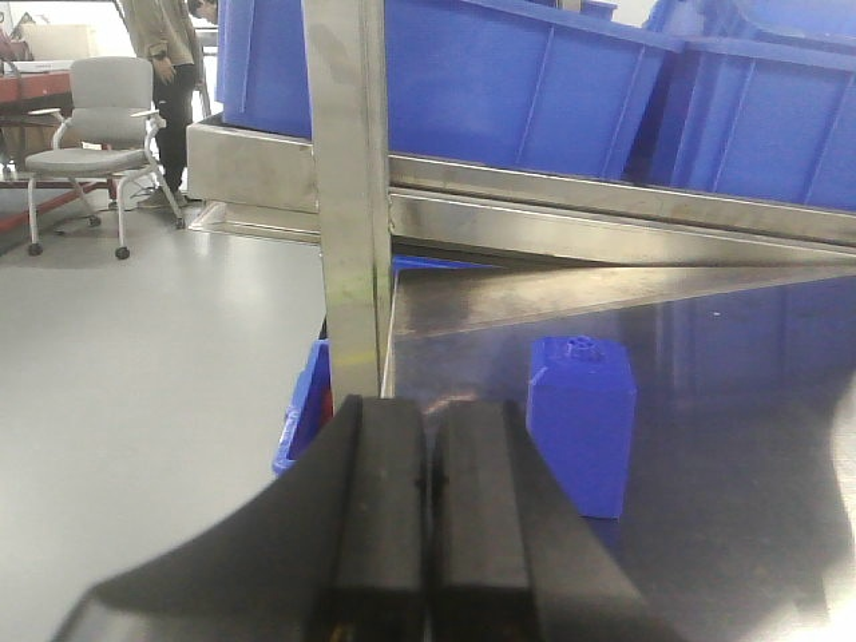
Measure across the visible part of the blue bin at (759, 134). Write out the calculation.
Real span ≈ 14.8 cm
Edge pixels: (752, 197), (771, 45)
Span in the image = √((771 - 752)² + (197 - 45)²) = 153 px
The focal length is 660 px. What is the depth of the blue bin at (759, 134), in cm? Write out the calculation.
Distance = focal length × real span / span in the image = 660 × 14.8 / 153 = 63.8 cm
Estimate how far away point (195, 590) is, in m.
0.06
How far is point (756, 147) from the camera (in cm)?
67.0
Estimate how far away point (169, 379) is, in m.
2.01
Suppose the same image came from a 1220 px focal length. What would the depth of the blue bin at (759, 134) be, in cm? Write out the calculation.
Distance = focal length × real span / span in the image = 1220 × 14.8 / 153 = 118.0 cm
